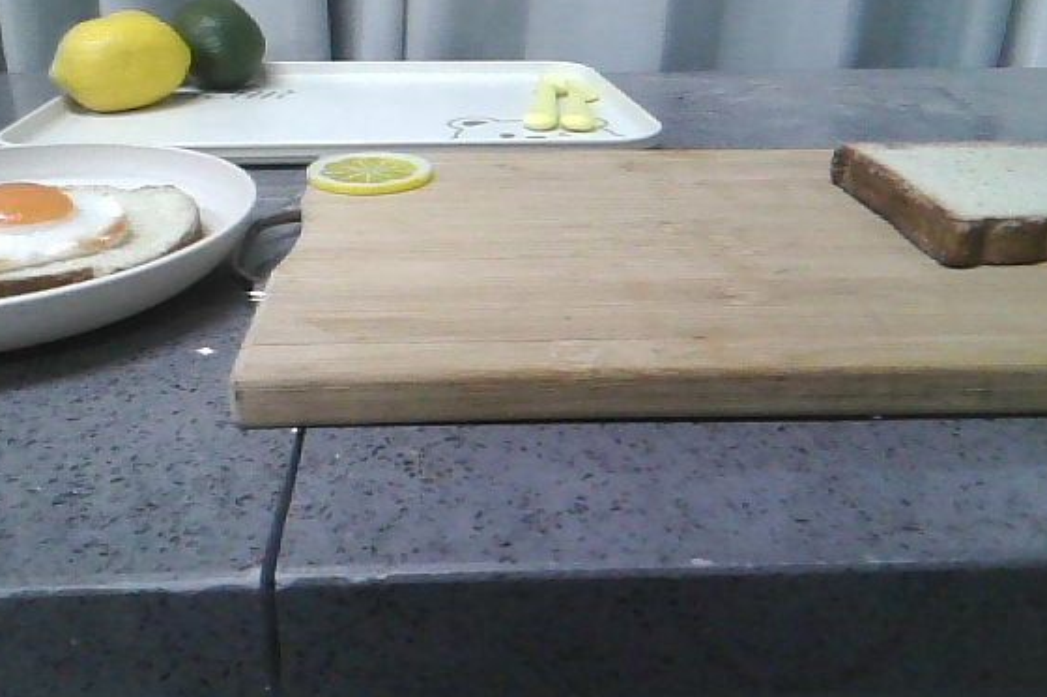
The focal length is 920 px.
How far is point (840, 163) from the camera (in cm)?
41.1
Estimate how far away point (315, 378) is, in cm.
25.4
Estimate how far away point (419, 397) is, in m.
0.257
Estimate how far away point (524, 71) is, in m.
0.739
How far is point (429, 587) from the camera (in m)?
0.208
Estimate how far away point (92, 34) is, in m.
0.590
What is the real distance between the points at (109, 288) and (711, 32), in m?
0.729
